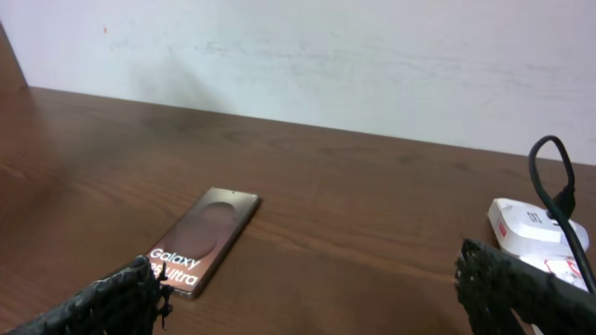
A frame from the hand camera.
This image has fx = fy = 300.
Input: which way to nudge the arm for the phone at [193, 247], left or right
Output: left
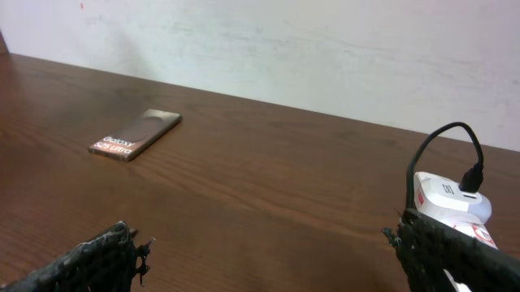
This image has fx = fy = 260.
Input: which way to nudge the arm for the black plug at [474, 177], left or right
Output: right
